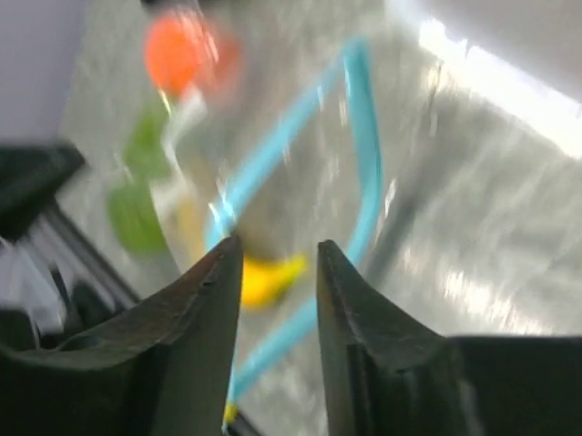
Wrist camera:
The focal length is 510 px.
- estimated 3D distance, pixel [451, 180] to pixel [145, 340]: 24.2 cm.
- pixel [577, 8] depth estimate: 24.5 cm.
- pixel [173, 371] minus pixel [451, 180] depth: -21.5 cm.
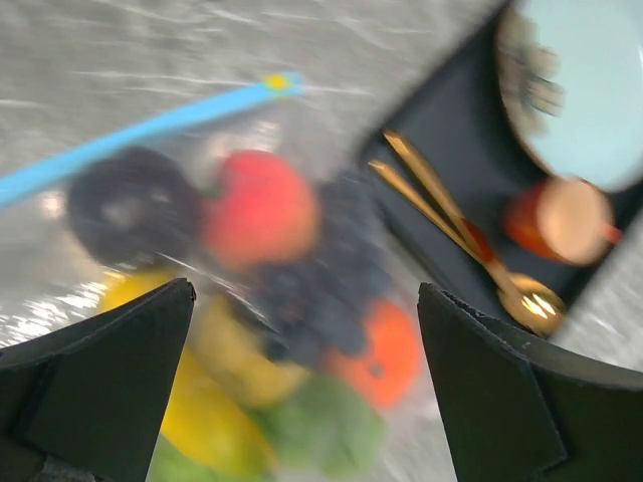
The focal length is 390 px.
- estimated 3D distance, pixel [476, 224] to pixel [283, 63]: 20.1 cm.
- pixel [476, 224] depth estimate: 33.2 cm.
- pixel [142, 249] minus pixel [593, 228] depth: -5.0 cm.
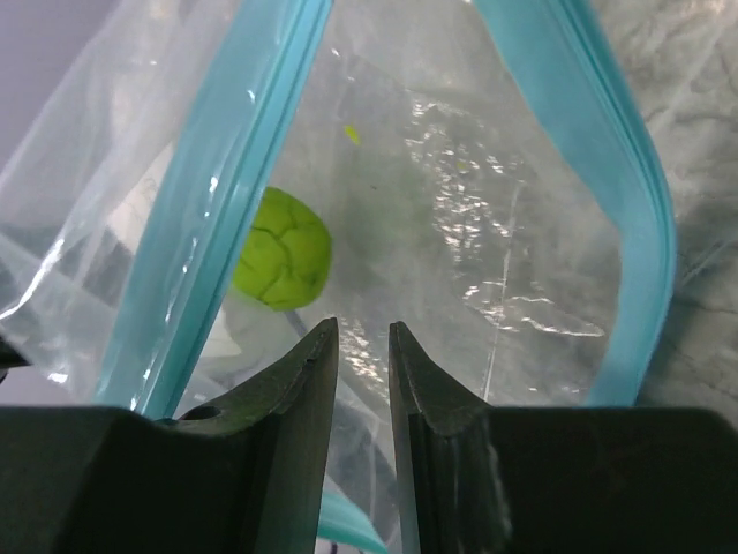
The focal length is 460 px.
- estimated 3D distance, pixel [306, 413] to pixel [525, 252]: 8.8 cm.
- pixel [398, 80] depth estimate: 20.4 cm.
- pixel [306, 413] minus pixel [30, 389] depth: -47.5 cm.
